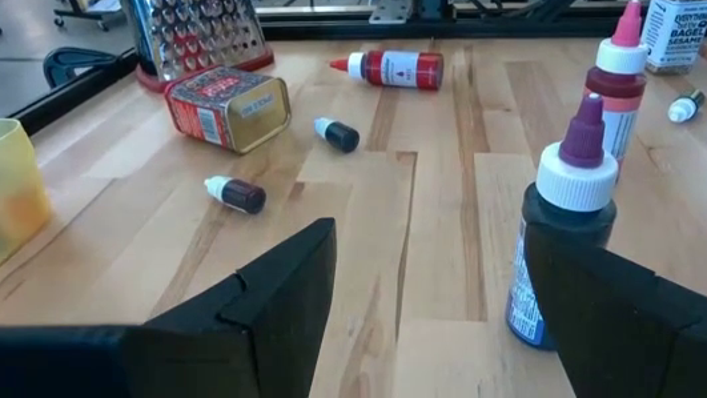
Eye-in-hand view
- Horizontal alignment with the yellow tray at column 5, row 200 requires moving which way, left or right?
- left
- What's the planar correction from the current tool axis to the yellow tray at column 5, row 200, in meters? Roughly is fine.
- 0.24 m to the left, then 0.05 m down
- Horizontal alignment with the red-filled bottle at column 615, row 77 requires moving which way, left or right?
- right
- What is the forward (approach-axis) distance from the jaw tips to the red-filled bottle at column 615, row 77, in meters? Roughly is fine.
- 0.16 m
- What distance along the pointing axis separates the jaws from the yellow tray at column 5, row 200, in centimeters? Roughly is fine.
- 14 cm
